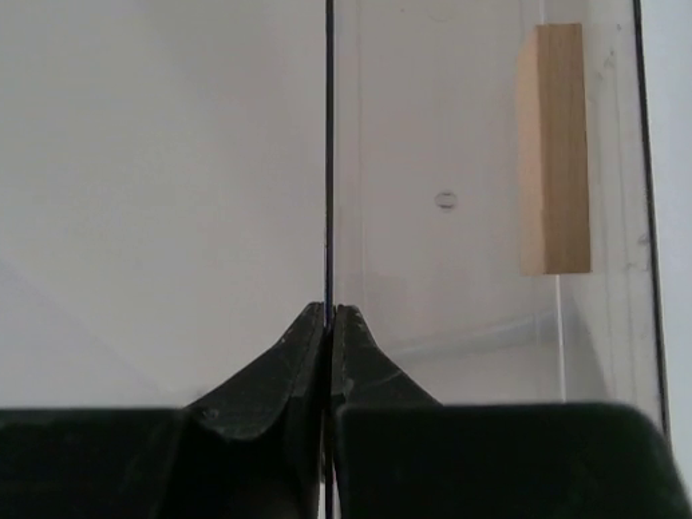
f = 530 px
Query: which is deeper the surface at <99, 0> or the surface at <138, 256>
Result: surface at <138, 256>
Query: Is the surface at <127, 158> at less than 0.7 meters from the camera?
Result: Yes
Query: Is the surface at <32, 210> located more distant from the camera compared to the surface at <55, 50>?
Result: Yes
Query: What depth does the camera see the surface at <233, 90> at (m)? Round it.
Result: 0.38
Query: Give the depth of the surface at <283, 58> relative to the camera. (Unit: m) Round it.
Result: 0.37
